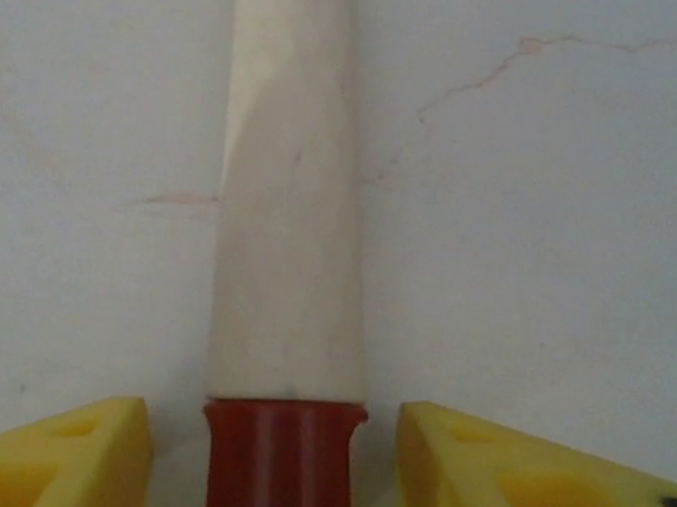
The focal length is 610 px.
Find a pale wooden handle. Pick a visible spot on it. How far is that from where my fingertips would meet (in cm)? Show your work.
Where the fingertips would meet: at (273, 432), depth ≈ 9.4 cm
Pale wooden handle: at (291, 153), depth ≈ 10.2 cm
Forward = object depth − fingertip depth = 10.2 − 9.4 = 0.8 cm
Right of the fingertips ≈ 0.3 cm
Down from the fingertips ≈ -4.4 cm
Straight-line distance = √(forward² + right² + down²) = √(0.8² + 0.3² + (-4.4)²) = 4.5 cm
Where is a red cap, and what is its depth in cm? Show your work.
Location: (283, 495)
Edge pixels: (207, 491), (349, 494)
Span in pixels = √((349 − 207)² + (494 − 491)²) = 142 px
Actual span ≈ 1.9 cm
Depth = focal length × actual span ÷ span in pixels = 610 × 1.9 ÷ 142 = 8.2 cm
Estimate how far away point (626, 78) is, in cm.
12.0
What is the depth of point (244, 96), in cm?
10.7
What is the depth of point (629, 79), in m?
0.120
